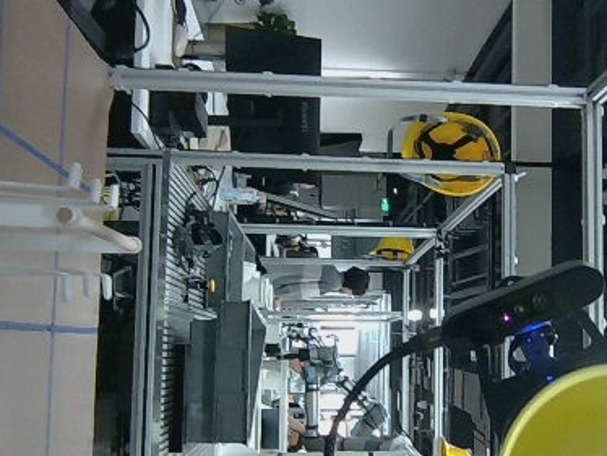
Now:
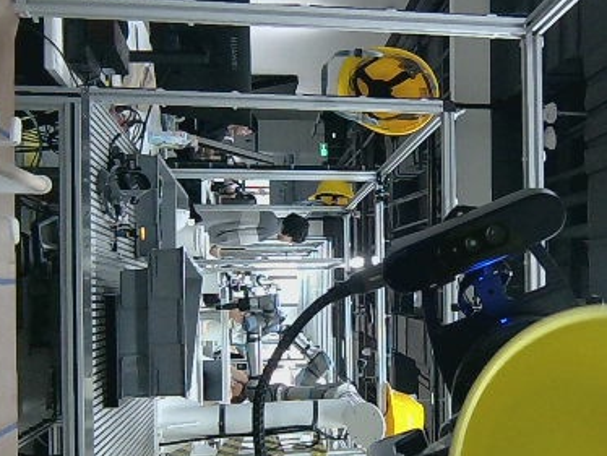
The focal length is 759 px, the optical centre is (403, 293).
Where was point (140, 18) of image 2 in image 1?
[220, 90]
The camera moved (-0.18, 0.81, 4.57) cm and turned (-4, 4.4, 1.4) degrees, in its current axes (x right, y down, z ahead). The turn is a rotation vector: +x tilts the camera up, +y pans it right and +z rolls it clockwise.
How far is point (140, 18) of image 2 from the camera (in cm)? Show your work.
Match in image 1: (220, 90)
Lens distortion: small
Without the rotation = (220, 90) rotated by (4, -4.4, -1.4) degrees = (146, 32)
Shift in y = 32 − 18 = 14 px
Pixels from centre = 32 − 293 = -261 px
Depth = (focal length × move down − pixels from centre × move ahead) ÷ shift = (759 × 0.81 − (-261) × 4.57) ÷ 14 = (614.79 − (-1192.77)) ÷ 14 = 1807.56 ÷ 14 = 129.1 cm
